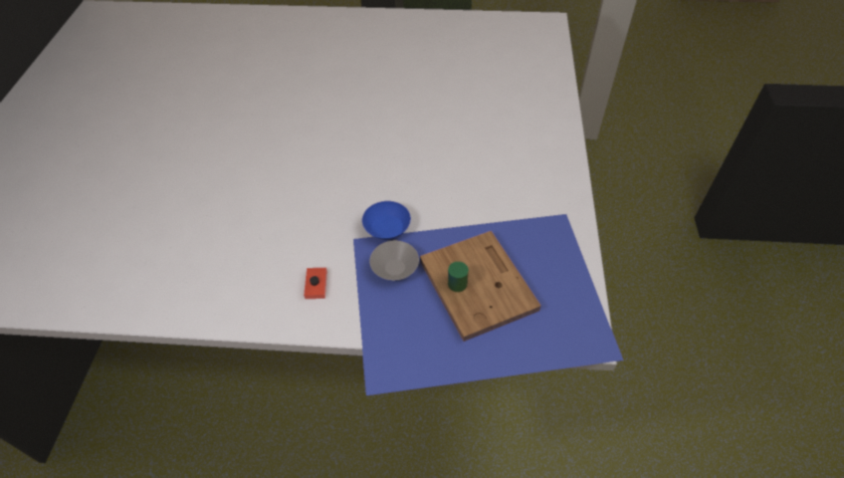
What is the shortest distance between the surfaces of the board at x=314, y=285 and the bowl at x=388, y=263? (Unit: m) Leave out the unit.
0.09
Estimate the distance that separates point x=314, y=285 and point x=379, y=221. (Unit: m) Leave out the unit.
0.22
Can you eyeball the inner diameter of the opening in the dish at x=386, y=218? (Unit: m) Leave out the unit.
0.10
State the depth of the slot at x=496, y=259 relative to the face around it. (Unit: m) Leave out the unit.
0.01
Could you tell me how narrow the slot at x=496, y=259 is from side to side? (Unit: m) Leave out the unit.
0.02
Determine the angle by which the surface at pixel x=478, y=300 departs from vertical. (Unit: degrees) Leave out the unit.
90
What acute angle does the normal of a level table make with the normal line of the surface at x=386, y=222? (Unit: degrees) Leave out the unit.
0
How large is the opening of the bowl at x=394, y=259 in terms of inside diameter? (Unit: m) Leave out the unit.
0.10
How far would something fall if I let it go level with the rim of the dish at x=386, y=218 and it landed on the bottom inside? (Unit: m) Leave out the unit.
0.03
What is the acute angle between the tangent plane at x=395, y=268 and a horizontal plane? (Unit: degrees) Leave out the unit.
1
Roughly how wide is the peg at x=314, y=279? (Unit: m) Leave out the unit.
0.02
